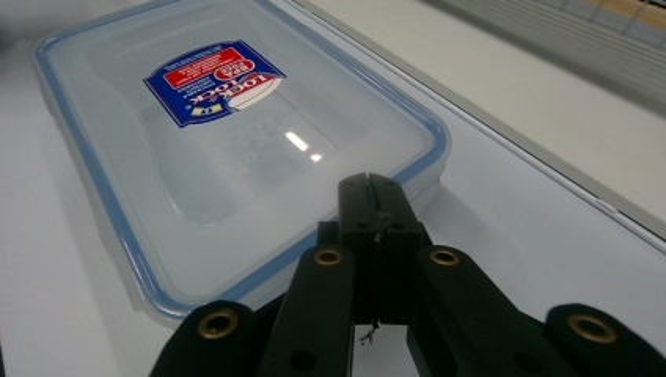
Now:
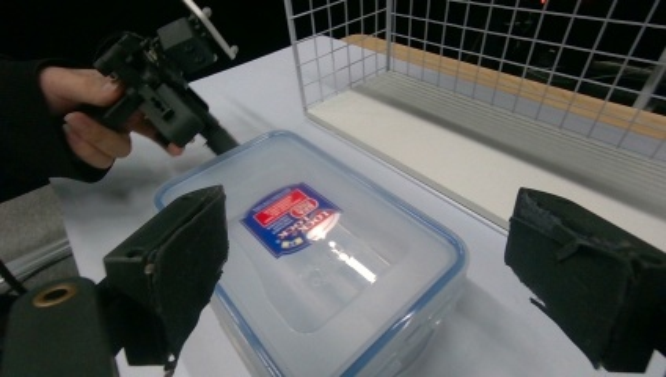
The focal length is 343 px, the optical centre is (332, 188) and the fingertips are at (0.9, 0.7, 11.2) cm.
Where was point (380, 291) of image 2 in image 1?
[317, 180]
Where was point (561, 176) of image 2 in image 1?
[582, 78]
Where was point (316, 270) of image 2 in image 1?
[232, 146]
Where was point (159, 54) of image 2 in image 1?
out of view
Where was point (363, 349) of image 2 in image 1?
[280, 250]
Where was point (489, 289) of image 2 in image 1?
[468, 201]
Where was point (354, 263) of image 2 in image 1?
[286, 141]
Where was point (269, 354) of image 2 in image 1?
[140, 246]
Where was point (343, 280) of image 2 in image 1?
[267, 161]
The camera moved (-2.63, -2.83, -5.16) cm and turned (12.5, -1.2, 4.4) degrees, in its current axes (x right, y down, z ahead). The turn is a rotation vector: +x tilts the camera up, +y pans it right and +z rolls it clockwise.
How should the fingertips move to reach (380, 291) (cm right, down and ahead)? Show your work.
Match in image 1: (317, 180)
Lens distortion: small
Corrected for the turn = (317, 180) rotated by (-12.5, 1.2, -4.4) degrees = (326, 257)
Parallax in x = 326 − 380 = -54 px
Pixels from centre = 326 − 332 = -6 px
Depth = (focal length × move right − pixels from centre × move ahead) ÷ parallax = (343 × (-2.63) − (-6) × (-5.16)) ÷ (-54) = (-902.09 − 30.96) ÷ (-54) = -933.05 ÷ (-54) = 17.3 cm
Right of the camera = (x − centre x) × depth ÷ focal length = (380 − 332) × 17.3 ÷ 343 = 2.4 cm
Down from the camera = (y − centre y) × depth ÷ focal length = (291 − 188) × 17.3 ÷ 343 = 5.2 cm
From the fingertips = (right, down, depth) − fingertips = (2.4, 5.2, 17.3) − (0.9, 0.7, 11.2) = (1.5, 4.5, 6.1) cm
Is that point where the fingertips would close? no
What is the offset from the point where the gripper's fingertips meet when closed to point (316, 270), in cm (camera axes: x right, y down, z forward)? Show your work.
Match in image 1: (232, 146)
Lens distortion: small
Corrected for the turn = (232, 146) rotated by (-12.5, 1.2, -4.4) degrees = (240, 229)
Parallax in x = 240 − 316 = -76 px
Pixels from centre = 240 − 332 = -92 px
Depth = (focal length × move right − pixels from centre × move ahead) ÷ parallax = (343 × (-2.63) − (-92) × (-5.16)) ÷ (-76) = (-902.09 − 474.72) ÷ (-76) = -1376.81 ÷ (-76) = 18.1 cm
Right of the camera = (x − centre x) × depth ÷ focal length = (316 − 332) × 18.1 ÷ 343 = -0.8 cm
Down from the camera = (y − centre y) × depth ÷ focal length = (270 − 188) × 18.1 ÷ 343 = 4.3 cm
From the fingertips = (right, down, depth) − fingertips = (-0.8, 4.3, 18.1) − (0.9, 0.7, 11.2) = (-1.7, 3.6, 6.9) cm
Is that point where the fingertips would close? no
